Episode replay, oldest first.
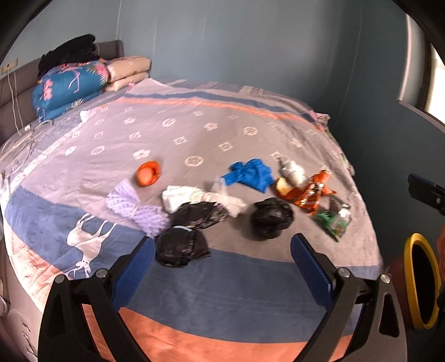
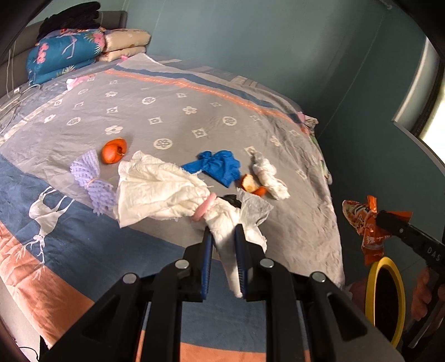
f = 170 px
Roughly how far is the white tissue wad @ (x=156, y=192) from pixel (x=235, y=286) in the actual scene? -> They're about 8.5 centimeters apart.
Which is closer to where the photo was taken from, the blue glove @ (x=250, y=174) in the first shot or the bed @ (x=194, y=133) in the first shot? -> It's the blue glove.
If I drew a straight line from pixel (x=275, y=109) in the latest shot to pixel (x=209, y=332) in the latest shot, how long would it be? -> Best guess: 78.8 centimeters.
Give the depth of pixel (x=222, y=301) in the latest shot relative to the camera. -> Looks like 19.5 centimeters.
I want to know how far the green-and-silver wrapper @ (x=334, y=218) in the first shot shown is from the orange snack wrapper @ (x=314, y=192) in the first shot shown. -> Around 7.4 centimeters.
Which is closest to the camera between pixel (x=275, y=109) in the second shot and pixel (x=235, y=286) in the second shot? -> The closer one is pixel (x=235, y=286) in the second shot.
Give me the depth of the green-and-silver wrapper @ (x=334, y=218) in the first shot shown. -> Looks like 27.9 centimeters.
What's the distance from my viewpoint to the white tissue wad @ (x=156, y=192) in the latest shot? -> Somewhere near 11.0 centimeters.
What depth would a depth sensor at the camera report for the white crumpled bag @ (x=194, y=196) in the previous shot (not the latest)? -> It's roughly 30.0 centimeters from the lens.
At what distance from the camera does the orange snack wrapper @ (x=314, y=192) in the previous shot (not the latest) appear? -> It's about 32.6 centimeters away.
